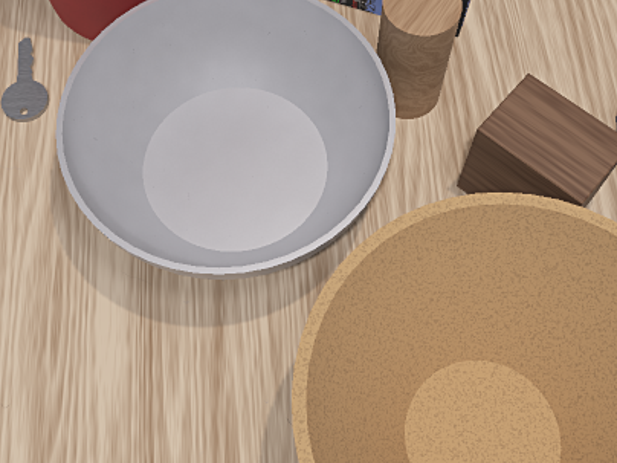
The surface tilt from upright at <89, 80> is 14°.
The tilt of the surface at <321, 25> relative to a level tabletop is 76°.
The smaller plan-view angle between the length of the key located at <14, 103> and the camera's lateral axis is 68°.
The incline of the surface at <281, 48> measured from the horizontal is 57°.
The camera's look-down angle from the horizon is 67°.
